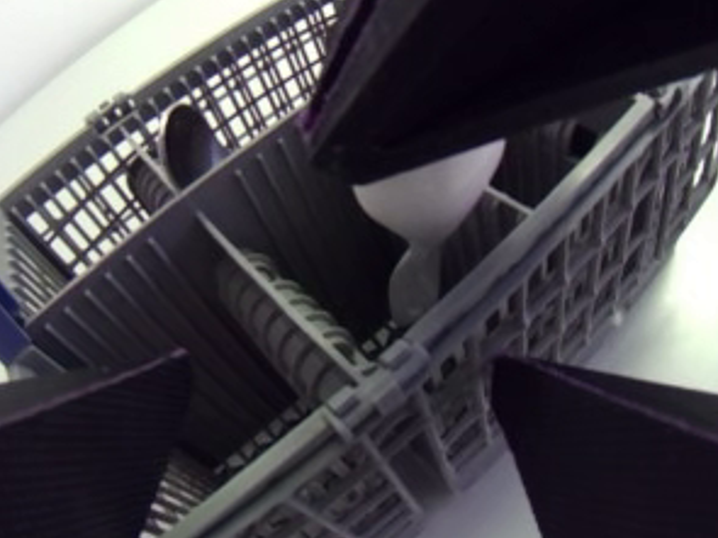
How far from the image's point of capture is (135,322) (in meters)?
0.158

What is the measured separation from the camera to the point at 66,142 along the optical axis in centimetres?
18.6

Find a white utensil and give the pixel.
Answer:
[424,210]

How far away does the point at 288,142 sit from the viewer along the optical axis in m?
0.165

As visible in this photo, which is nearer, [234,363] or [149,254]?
[149,254]

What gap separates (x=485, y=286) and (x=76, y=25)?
640 millimetres

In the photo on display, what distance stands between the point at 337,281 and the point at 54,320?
0.101 m

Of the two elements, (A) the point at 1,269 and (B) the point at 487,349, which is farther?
(A) the point at 1,269

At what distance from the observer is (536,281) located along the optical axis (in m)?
0.126

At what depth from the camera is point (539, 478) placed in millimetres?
92

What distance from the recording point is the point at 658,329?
0.199 metres

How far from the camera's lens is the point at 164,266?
15.8 centimetres

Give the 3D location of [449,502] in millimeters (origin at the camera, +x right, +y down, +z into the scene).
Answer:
(32, 84, 184)

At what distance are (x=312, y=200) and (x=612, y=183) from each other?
0.318 ft

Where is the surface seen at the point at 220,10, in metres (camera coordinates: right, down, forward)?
(-0.141, -0.261, 0.505)

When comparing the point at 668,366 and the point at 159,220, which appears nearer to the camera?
the point at 159,220

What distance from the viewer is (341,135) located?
6.8 centimetres

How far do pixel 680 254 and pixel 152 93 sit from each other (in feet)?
0.769
